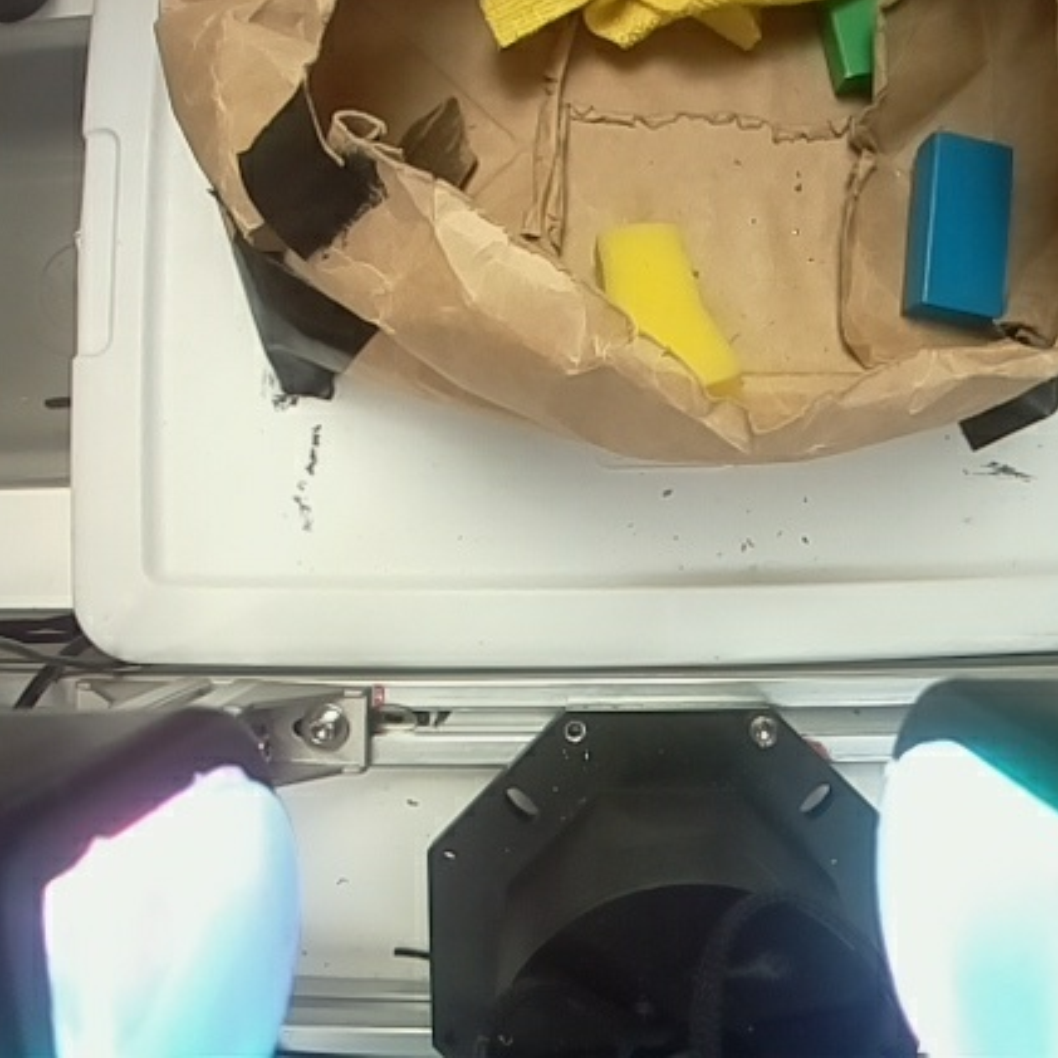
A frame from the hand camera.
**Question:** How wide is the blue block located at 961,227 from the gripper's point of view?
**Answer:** about 3.3 centimetres

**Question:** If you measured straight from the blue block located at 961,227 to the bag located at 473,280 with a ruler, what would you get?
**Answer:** about 19.0 centimetres

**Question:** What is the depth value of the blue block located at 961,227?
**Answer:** about 27.2 centimetres

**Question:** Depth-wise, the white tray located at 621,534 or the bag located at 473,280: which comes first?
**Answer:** the bag

